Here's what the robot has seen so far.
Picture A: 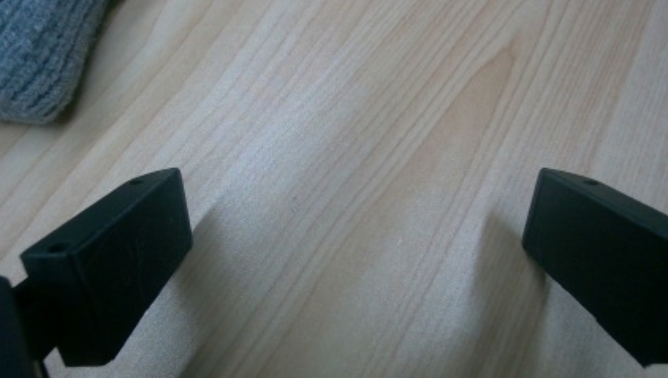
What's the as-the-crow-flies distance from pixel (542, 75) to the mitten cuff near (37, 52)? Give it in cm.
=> 15.9
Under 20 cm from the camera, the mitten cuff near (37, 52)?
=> yes
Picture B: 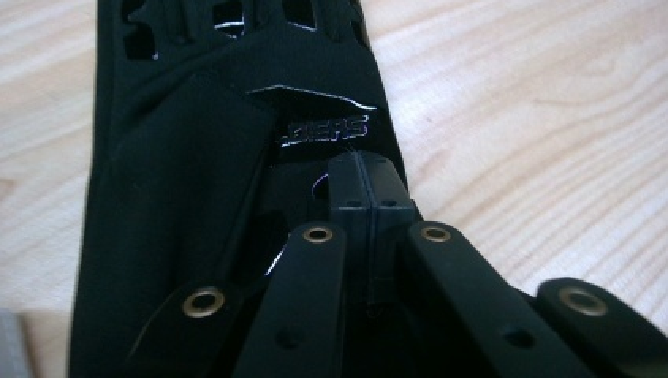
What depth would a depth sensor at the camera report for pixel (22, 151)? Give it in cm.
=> 11.8
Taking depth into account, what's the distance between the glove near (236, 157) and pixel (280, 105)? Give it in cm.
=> 2.2
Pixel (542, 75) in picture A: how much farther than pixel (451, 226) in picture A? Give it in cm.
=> 2.3
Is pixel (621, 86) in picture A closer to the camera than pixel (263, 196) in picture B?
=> no
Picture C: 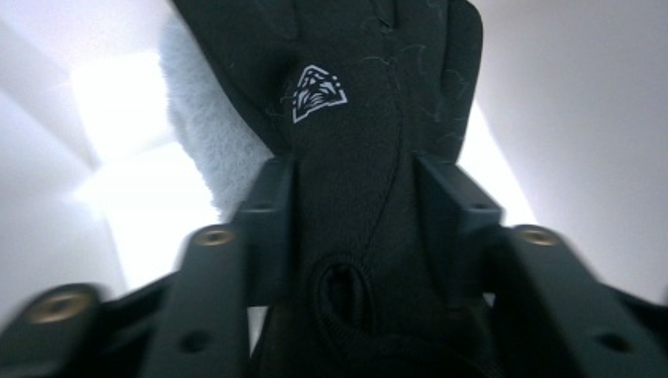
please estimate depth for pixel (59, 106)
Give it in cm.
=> 17.5
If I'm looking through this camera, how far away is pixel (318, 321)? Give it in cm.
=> 8.2
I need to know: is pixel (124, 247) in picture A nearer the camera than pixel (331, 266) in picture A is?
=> yes
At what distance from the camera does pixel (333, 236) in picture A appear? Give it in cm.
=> 9.6
